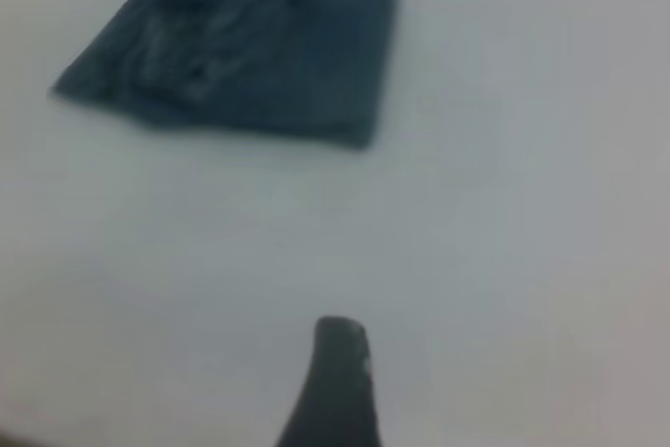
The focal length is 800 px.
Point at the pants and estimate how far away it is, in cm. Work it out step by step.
Location: (248, 51)
Opposite edges: (104, 28), (386, 58)
Span in pixels = sqrt((386 - 104)**2 + (58 - 28)**2) = 284 px
Physical span ~ 26.4 cm
Depth = focal length * physical span / span in pixels = 800 * 26.4 / 284 = 74.4 cm
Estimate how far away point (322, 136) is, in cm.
66.0
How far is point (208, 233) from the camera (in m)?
0.624
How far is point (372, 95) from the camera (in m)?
0.657
